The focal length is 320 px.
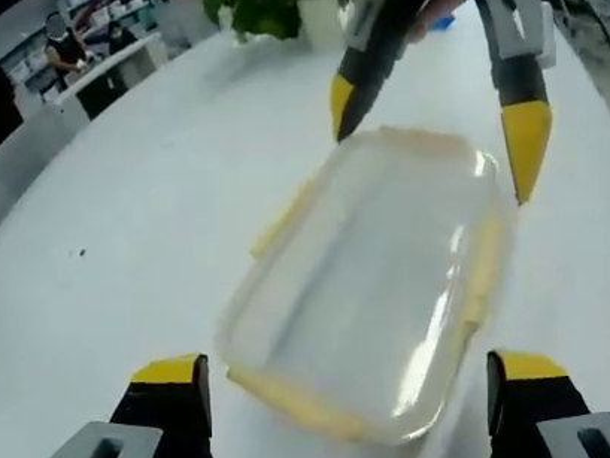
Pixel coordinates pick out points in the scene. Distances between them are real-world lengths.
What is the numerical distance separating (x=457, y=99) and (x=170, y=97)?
58.4 centimetres

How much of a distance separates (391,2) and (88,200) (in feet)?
1.62

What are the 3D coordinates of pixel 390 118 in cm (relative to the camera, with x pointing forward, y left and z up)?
(33.7, -9.5, 12.6)

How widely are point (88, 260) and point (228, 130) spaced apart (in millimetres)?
256

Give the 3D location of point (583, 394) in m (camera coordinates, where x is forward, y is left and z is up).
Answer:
(0.114, -0.160, -0.106)

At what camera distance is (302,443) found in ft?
0.51

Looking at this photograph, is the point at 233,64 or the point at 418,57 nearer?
the point at 418,57

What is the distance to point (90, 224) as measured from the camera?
14.68 inches

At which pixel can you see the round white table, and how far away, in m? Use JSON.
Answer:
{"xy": [130, 239], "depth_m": 0.321}

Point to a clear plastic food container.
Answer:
(376, 276)

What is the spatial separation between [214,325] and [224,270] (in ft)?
0.16

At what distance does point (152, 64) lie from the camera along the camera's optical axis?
2469 millimetres

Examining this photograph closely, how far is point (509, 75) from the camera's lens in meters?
0.11

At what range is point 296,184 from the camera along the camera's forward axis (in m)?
0.30

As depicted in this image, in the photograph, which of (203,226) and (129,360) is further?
(203,226)

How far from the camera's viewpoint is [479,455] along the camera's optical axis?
0.12 meters

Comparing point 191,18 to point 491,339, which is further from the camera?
point 191,18

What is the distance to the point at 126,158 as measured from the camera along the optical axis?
1.551ft

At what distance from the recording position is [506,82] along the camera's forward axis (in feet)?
0.36
